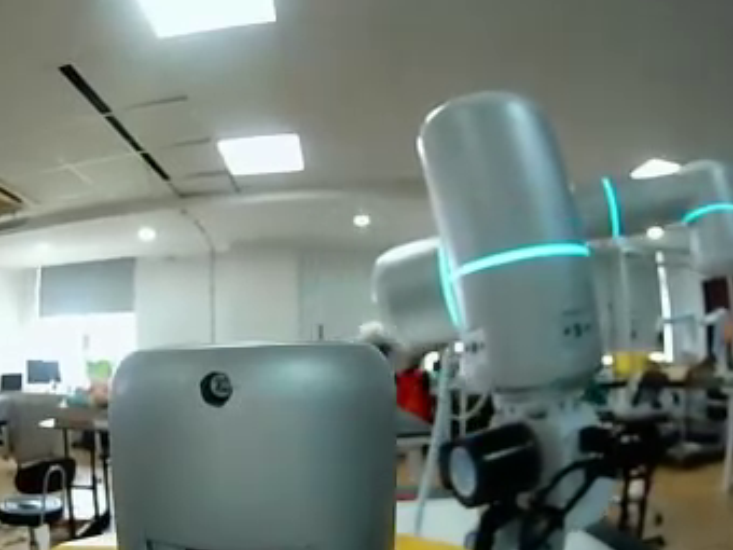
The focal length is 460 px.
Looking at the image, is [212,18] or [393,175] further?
[393,175]

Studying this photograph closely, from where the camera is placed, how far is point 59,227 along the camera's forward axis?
12.562ft

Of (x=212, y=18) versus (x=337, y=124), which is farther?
(x=337, y=124)

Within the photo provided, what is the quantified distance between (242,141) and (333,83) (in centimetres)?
90.3

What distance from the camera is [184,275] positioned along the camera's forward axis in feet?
15.887

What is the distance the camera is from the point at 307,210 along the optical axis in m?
4.468

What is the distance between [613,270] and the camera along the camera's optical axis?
179.49 inches

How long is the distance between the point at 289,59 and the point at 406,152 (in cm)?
147.1

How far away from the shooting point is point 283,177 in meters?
3.918

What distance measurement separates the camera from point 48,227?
3.785 metres

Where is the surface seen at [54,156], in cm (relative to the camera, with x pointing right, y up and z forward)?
(-225.9, 99.5, 278.4)

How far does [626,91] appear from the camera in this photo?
8.374 ft

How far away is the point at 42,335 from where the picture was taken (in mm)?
4438

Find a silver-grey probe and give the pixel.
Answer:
(253,544)

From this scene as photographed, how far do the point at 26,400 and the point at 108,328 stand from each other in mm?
1280

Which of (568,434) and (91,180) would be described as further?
(91,180)

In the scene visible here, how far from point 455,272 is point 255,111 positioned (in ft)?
9.391

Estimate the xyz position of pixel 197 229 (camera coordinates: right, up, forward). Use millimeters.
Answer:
(-1765, 512, 4601)
